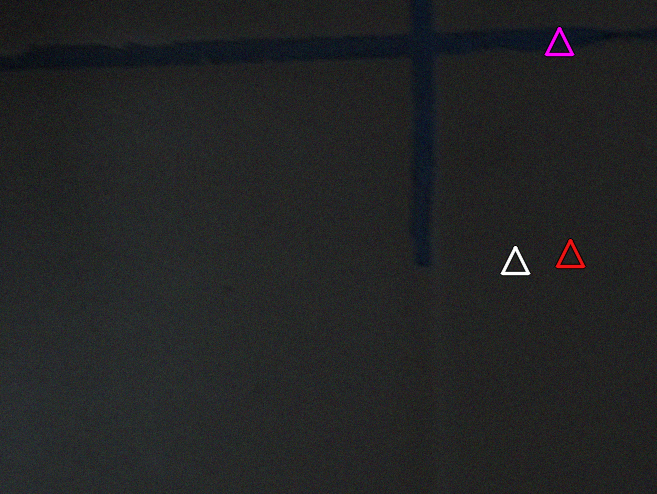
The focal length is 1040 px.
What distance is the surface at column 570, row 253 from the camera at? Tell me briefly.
48 cm from the camera.
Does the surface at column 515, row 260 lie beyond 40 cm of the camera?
yes
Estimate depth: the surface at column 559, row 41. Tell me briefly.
46 cm or so.
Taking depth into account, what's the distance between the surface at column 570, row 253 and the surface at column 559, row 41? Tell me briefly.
Approximately 10 cm.
